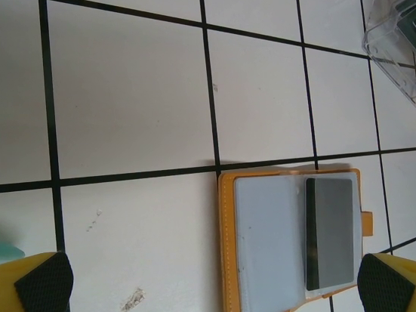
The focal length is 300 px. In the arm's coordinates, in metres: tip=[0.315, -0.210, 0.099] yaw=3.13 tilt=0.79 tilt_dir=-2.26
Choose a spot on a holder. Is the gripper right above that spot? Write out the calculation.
Holder: at (227, 262)
Where the gripper would land: (128, 235)
Gap right in the picture ≈ 0.058 m
Gap up in the picture ≈ -0.018 m
Picture right, in the arm's axes = (cos(yaw), sin(yaw)) = (cos(3.13), sin(3.13)) = (-1.000, 0.012)
Picture up, in the arm's axes = (-sin(yaw), cos(yaw)) = (-0.012, -1.000)
Move = gap right × picture right + gap up × picture up = 0.058 × (-1.000, 0.012) + (-0.018) × (-0.012, -1.000) = (-0.058, 0.019) m
Target = tip + move = (0.315, -0.210) + (-0.058, 0.019) = (0.257, -0.191) m
Length of the move = √((-0.058)² + 0.019²) = 0.061 m
Lined up (within 0.02 m)? 0.061 ≥ 0.02, so no
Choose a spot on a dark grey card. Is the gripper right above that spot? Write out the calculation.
Dark grey card: at (331, 232)
Where the gripper would land: (128, 235)
Gap right in the picture ≈ 0.158 m
Gap up in the picture ≈ -0.006 m
Picture right, in the arm's axes = (cos(yaw), sin(yaw)) = (cos(3.13), sin(3.13)) = (-1.000, 0.012)
Picture up, in the arm's axes = (-sin(yaw), cos(yaw)) = (-0.012, -1.000)
Move = gap right × picture right + gap up × picture up = 0.158 × (-1.000, 0.012) + (-0.006) × (-0.012, -1.000) = (-0.158, 0.008) m
Target = tip + move = (0.315, -0.210) + (-0.158, 0.008) = (0.157, -0.202) m
Length of the move = √((-0.158)² + 0.008²) = 0.158 m
Lined up (within 0.02 m)? 0.158 ≥ 0.02, so no
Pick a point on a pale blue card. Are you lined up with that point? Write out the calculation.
Pale blue card: at (266, 251)
Where the gripper would land: (128, 235)
Gap right in the picture ≈ 0.092 m
Gap up in the picture ≈ -0.015 m
Picture right, in the arm's axes = (cos(yaw), sin(yaw)) = (cos(3.13), sin(3.13)) = (-1.000, 0.012)
Picture up, in the arm's axes = (-sin(yaw), cos(yaw)) = (-0.012, -1.000)
Move = gap right × picture right + gap up × picture up = 0.092 × (-1.000, 0.012) + (-0.015) × (-0.012, -1.000) = (-0.092, 0.016) m
Target = tip + move = (0.315, -0.210) + (-0.092, 0.016) = (0.223, -0.194) m
Length of the move = √((-0.092)² + 0.016²) = 0.093 m
Lined up (within 0.02 m)? 0.093 ≥ 0.02, so no
